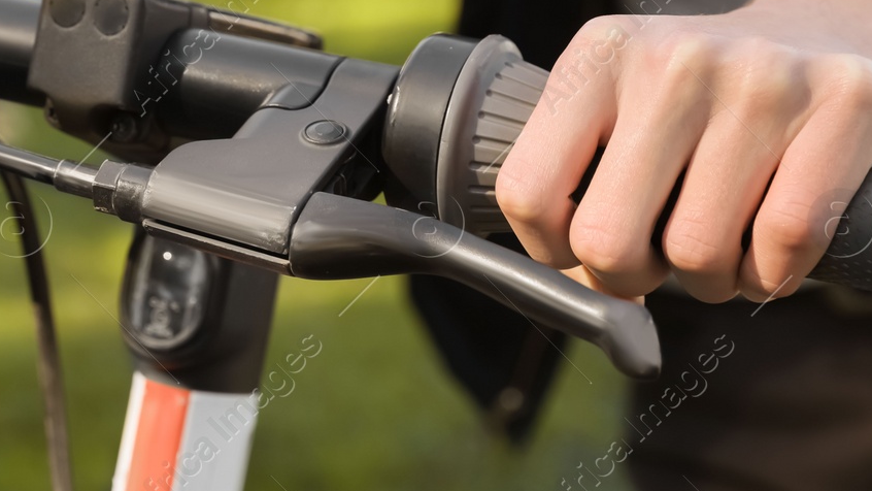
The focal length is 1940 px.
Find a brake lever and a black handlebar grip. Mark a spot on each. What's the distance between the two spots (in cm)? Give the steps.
Brake lever: pixel (471, 266), depth ≈ 45.3 cm
Black handlebar grip: pixel (864, 220), depth ≈ 45.2 cm
Difference across the image ≈ 9.2 cm
Depth difference = 45.3 − 45.2 = 0.1 cm
Straight-line distance = √(difference across the image² + depth difference²) = √(9.2² + 0.1²) = 9.2 cm
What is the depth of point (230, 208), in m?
0.485
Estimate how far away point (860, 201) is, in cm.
45.4
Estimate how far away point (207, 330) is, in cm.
57.6
